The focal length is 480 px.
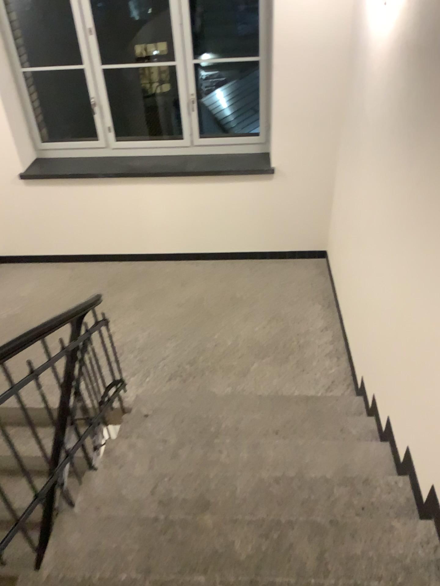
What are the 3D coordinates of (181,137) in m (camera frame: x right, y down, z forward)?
(-0.36, -1.41, 4.56)

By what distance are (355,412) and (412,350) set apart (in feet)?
2.86

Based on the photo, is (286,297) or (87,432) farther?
(286,297)

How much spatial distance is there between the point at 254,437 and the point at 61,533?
3.71 ft

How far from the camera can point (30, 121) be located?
14.9ft

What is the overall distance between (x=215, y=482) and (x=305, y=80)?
3.15 meters

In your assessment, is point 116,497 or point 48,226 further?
point 48,226

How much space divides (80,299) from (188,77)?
88.0 inches

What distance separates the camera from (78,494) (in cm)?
225

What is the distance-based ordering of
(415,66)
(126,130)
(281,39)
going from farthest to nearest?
(126,130), (281,39), (415,66)

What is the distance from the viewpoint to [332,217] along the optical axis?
14.7ft

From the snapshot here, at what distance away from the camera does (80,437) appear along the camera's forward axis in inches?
103

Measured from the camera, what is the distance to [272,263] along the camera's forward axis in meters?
4.83

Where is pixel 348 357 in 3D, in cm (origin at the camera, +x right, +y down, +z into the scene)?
(97, 53, 362)

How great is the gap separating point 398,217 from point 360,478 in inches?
51.0

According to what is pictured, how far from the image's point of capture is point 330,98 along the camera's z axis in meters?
3.99

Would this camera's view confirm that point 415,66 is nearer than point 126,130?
Yes

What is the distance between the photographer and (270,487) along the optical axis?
227cm

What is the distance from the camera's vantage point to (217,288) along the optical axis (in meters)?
4.57

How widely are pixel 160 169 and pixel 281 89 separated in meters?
1.32

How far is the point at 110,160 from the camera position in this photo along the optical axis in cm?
462

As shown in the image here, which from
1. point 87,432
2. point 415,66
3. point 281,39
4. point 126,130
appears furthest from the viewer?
point 126,130

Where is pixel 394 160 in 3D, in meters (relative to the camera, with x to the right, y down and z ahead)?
(0.91, -0.65, 2.50)
